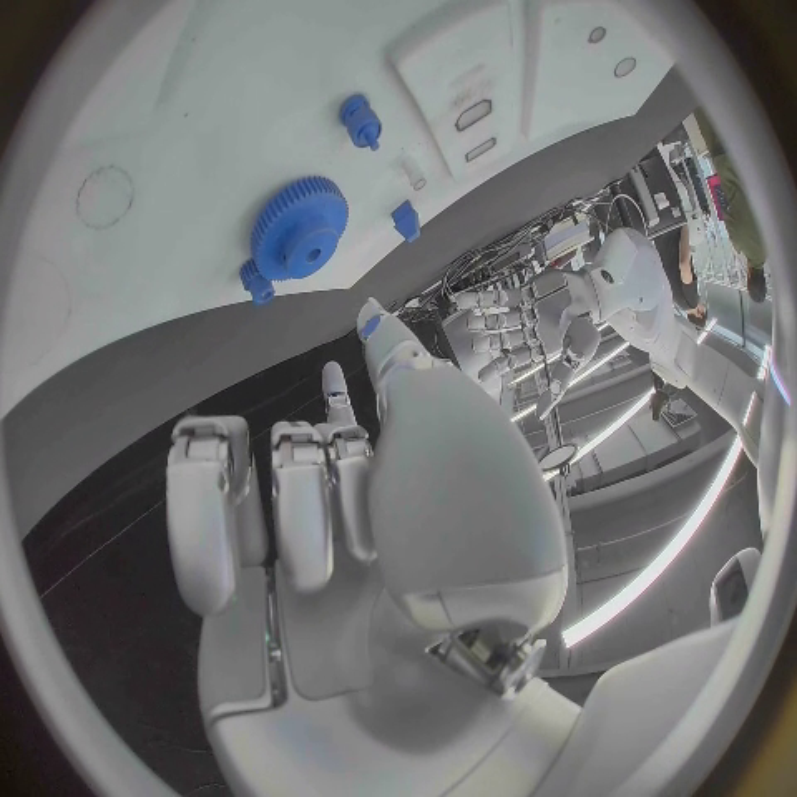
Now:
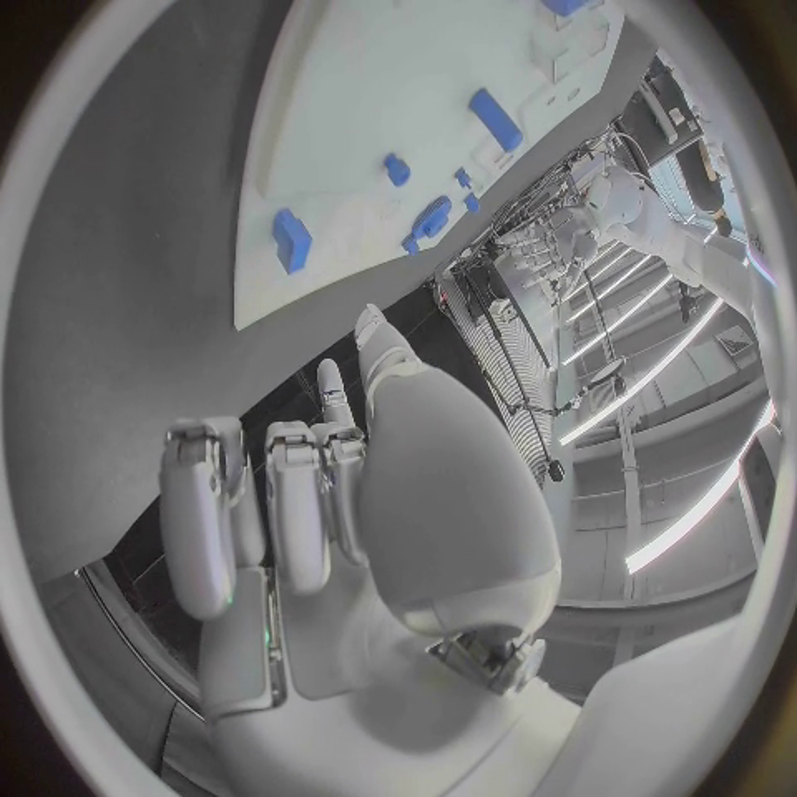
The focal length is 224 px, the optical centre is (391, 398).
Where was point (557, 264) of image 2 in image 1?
[532, 351]
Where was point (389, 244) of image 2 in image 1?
[204, 284]
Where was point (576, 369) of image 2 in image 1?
[516, 430]
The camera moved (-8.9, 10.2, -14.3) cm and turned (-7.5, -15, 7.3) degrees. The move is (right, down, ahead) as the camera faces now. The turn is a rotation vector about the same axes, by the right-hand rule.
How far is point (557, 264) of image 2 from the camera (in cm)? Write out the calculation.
In image 1: (532, 351)
Lens distortion: too large to triangulate
Depth: about 34.2 cm
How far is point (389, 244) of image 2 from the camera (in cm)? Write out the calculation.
In image 1: (204, 284)
Lens distortion: too large to triangulate
Depth: about 26.4 cm
